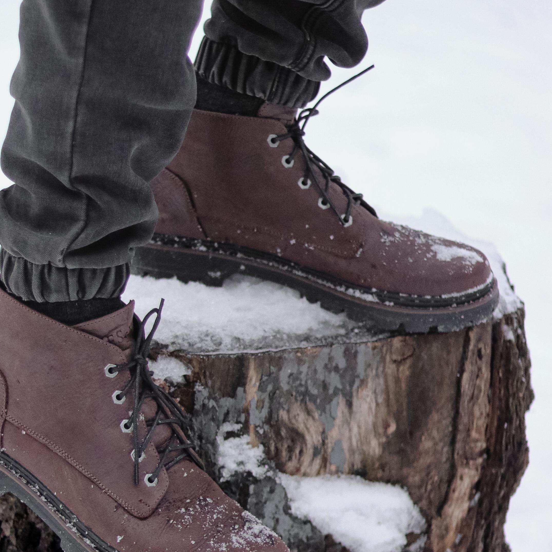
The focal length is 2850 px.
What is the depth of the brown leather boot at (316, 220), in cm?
210.4
